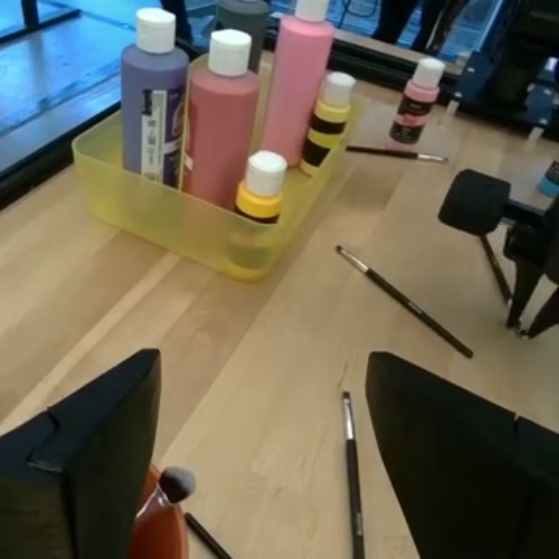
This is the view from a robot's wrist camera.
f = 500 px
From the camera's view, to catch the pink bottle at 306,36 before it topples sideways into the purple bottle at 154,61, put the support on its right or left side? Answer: left
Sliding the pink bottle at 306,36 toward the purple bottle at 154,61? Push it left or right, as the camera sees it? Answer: left
